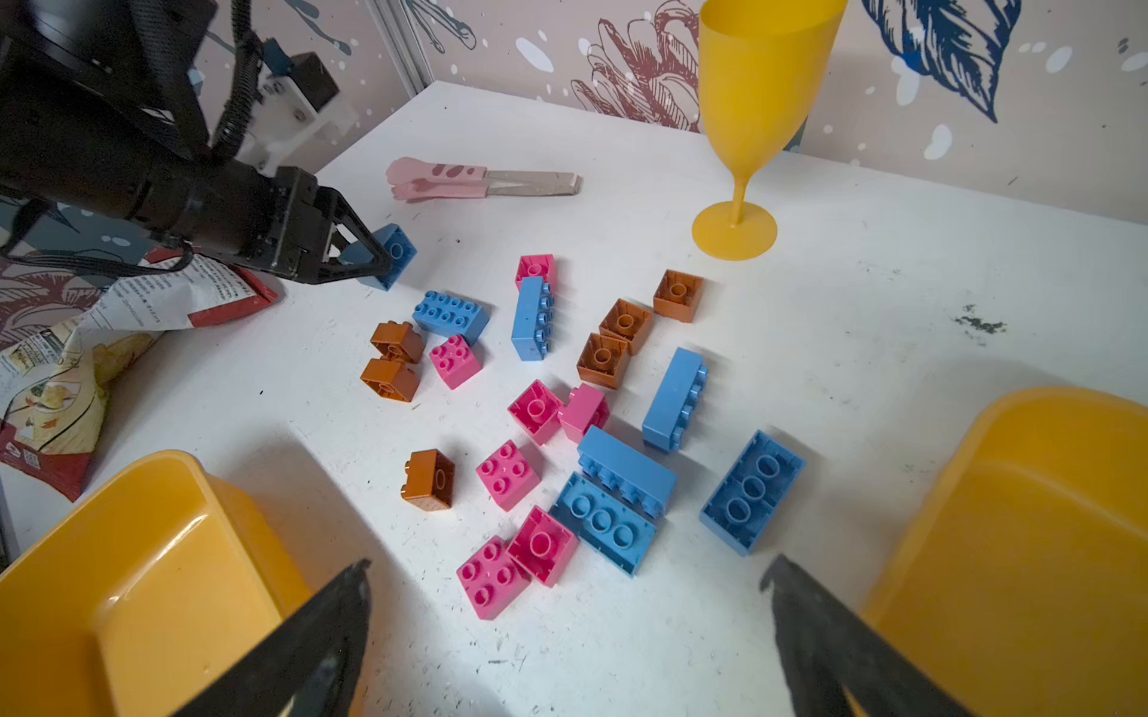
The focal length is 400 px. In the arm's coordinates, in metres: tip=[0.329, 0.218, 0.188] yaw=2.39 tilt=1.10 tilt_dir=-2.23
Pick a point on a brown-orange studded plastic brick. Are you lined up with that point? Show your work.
Brown-orange studded plastic brick: at (679, 290)
Spot straight below the gripper: (625, 630)
Offset right in the image ≈ 0.066 m
Offset up in the image ≈ 0.219 m
Image right, in the arm's axes = (cos(yaw), sin(yaw)) = (cos(2.39), sin(2.39)) = (-0.731, 0.683)
Image up, in the arm's axes = (-sin(yaw), cos(yaw)) = (-0.683, -0.731)
Move = offset right × image right + offset up × image up = 0.066 × (-0.731, 0.683) + 0.219 × (-0.683, -0.731) = (-0.198, -0.115) m
Goal = tip + move = (0.329, 0.218) + (-0.198, -0.115) = (0.131, 0.103) m
Length of the move = √((-0.198)² + (-0.115)²) = 0.229 m
Lined up (within 0.02 m)? 0.229 ≥ 0.02, so no
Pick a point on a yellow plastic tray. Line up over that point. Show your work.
Yellow plastic tray: at (1010, 596)
Spot straight below the gripper: (625, 630)
Offset right in the image ≈ 0.200 m
Offset up in the image ≈ 0.009 m
Image right, in the arm's axes = (cos(yaw), sin(yaw)) = (cos(2.39), sin(2.39)) = (-0.731, 0.683)
Image up, in the arm's axes = (-sin(yaw), cos(yaw)) = (-0.683, -0.731)
Move = offset right × image right + offset up × image up = 0.200 × (-0.731, 0.683) + 0.009 × (-0.683, -0.731) = (-0.152, 0.130) m
Goal = tip + move = (0.329, 0.218) + (-0.152, 0.130) = (0.177, 0.348) m
Length of the move = √((-0.152)² + 0.130²) = 0.200 m
Lined up already (within 0.02 m)? 0.200 ≥ 0.02, so no
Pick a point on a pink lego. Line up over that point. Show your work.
Pink lego: at (492, 576)
Spot straight below the gripper: (625, 630)
Offset right in the image ≈ -0.077 m
Offset up in the image ≈ 0.027 m
Image right, in the arm's axes = (cos(yaw), sin(yaw)) = (cos(2.39), sin(2.39)) = (-0.731, 0.683)
Image up, in the arm's axes = (-sin(yaw), cos(yaw)) = (-0.683, -0.731)
Move = offset right × image right + offset up × image up = -0.077 × (-0.731, 0.683) + 0.027 × (-0.683, -0.731) = (0.038, -0.072) m
Goal = tip + move = (0.329, 0.218) + (0.038, -0.072) = (0.367, 0.146) m
Length of the move = √(0.038² + (-0.072)²) = 0.081 m
Lined up already (within 0.02 m)? 0.081 ≥ 0.02, so no
